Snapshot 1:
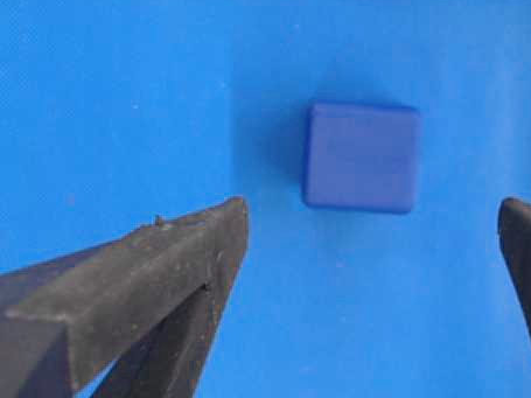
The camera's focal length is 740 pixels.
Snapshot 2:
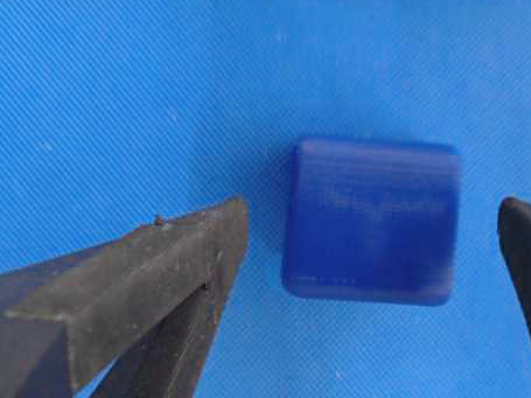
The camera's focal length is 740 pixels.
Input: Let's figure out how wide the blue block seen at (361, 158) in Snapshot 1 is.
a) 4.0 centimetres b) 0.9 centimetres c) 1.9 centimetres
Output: a) 4.0 centimetres
